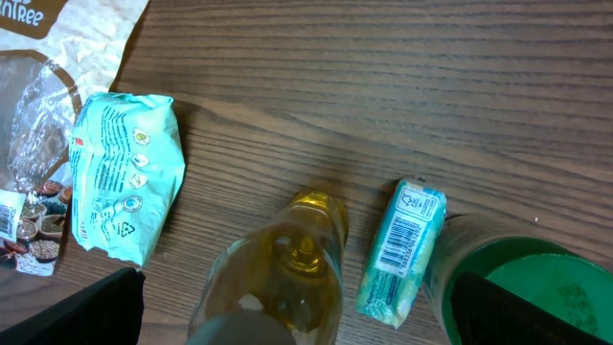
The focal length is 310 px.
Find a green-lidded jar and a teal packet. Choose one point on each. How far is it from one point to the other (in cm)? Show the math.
Green-lidded jar: at (484, 247), depth: about 13.7 cm
Teal packet: at (414, 217), depth: about 15.4 cm
Gap in the image plane: about 2.7 cm
Depth gap = 15.4 - 13.7 = 1.7 cm
Straight-line distance = sqrt(gap in the image plane^2 + depth gap^2) = sqrt(2.7^2 + 1.7^2) = 3.2 cm
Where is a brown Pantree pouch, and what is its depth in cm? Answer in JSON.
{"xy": [64, 36], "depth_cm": 20.9}
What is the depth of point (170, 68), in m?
0.225
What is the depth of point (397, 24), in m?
0.201
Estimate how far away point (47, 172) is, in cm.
21.9
